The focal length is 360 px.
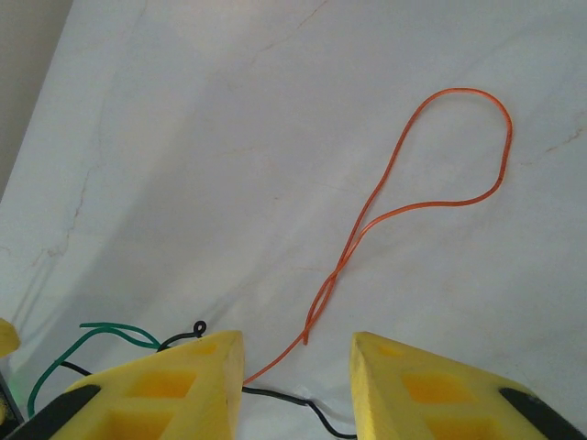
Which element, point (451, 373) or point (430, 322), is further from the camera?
point (430, 322)

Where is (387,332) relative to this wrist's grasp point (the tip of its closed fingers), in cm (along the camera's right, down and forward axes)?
(4.3, 1.8, 7.3)

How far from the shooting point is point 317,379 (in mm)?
181

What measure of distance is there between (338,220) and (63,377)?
0.287 meters

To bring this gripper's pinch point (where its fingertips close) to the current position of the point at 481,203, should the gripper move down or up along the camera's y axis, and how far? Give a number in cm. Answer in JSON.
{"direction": "up", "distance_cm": 4.1}

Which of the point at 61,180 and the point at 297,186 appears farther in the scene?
the point at 61,180

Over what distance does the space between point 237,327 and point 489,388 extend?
169 mm

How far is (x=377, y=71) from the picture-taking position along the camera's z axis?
195 mm

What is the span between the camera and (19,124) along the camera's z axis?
53.5cm

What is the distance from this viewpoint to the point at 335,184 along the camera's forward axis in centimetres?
19.6

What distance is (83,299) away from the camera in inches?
12.39

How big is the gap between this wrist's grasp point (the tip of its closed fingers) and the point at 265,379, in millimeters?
118

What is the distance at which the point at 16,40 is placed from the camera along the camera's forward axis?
1.643 feet

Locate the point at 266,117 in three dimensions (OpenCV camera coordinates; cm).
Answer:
(-1.6, -6.6, 23.3)

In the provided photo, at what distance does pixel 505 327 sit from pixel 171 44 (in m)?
0.321

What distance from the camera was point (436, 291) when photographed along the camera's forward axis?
0.519 feet

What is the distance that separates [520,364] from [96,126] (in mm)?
390

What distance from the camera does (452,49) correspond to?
6.84 inches

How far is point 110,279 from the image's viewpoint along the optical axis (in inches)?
11.71

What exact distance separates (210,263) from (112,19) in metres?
0.319

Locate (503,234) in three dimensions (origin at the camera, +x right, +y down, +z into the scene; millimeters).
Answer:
(87, 6, 148)

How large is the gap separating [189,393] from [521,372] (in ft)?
0.431

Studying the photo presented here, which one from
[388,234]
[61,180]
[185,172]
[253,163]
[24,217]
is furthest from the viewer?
[24,217]

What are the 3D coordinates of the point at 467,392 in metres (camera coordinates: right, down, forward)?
(0.031, 0.031, 0.063)

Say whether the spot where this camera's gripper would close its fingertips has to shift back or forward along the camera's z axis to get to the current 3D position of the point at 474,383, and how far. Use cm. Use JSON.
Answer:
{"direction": "back", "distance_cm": 2.8}

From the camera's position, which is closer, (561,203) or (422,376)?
(422,376)

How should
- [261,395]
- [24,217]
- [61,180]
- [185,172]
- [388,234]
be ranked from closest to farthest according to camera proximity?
[388,234]
[261,395]
[185,172]
[61,180]
[24,217]
